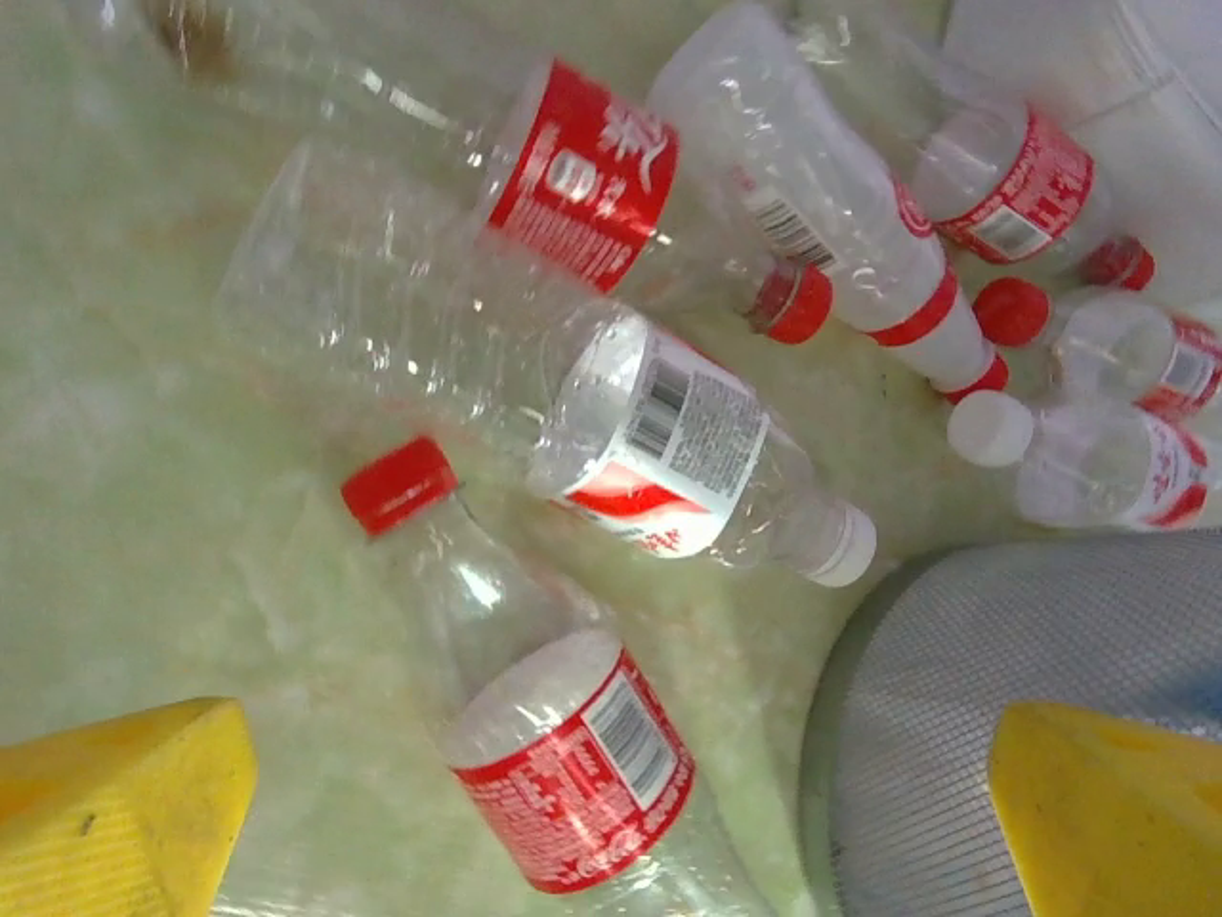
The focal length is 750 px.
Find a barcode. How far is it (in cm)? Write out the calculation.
Pixel: (617, 717)
Edges: (603, 694), (664, 790)
Apparent size = √((664 − 603)² + (790 − 694)²) = 114 px
Real size ≈ 3.3 cm
Distance from the camera = focal length × real size ÷ apparent size = 750 × 3.3 ÷ 114 = 21.7 cm
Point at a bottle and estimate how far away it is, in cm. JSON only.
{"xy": [363, 281], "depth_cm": 19.0}
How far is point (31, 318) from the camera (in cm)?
20.4
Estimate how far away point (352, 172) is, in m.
0.19
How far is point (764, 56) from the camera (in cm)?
25.3
